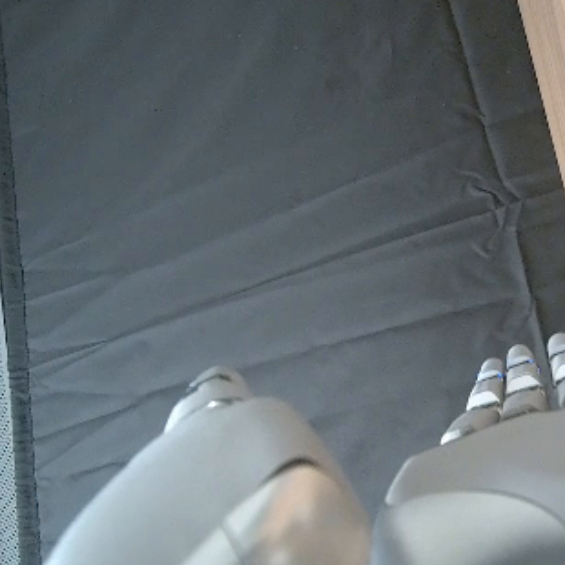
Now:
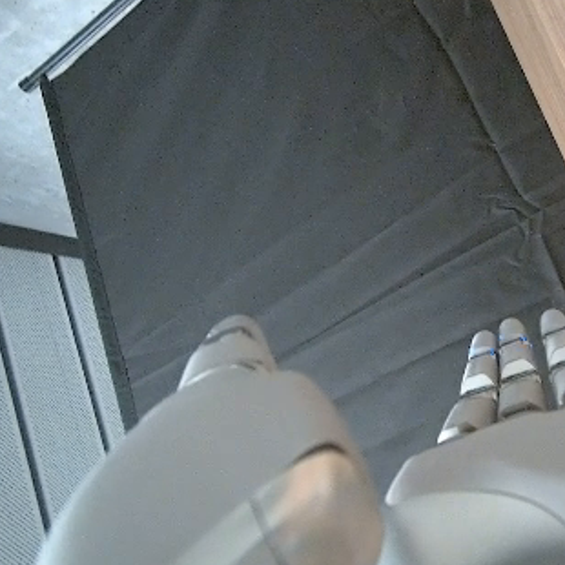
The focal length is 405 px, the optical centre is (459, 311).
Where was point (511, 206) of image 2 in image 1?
[488, 190]
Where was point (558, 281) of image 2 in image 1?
[525, 283]
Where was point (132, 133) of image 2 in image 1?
[76, 15]
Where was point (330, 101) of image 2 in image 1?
[310, 28]
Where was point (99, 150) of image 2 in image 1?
[34, 25]
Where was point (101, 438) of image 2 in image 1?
[6, 356]
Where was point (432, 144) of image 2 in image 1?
[415, 102]
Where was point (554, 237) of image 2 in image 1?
[530, 233]
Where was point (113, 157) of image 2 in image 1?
[50, 37]
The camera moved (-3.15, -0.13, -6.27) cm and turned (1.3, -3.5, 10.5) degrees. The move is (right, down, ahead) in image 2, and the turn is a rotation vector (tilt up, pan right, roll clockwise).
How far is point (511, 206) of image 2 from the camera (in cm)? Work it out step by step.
In image 1: (488, 190)
Lens distortion: small, but non-square pixels can throw off triangulation
Estimated depth ≈ 59.4 cm
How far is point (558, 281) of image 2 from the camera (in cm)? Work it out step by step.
In image 1: (525, 283)
Lens distortion: small
Without the rotation = (525, 283) rotated by (-1.3, 3.5, -10.5) degrees = (545, 278)
Parallax in x = 545 - 558 = -13 px
Pixels from centre = 545 - 459 = 86 px
Depth = (focal length · move right - pixels from centre · move ahead) / parallax = (405 · (-3.15) - 86 · (-6.27)) / (-13) = (-1275.75 - (-539.22)) / (-13) = -736.53 / (-13) = 56.7 cm
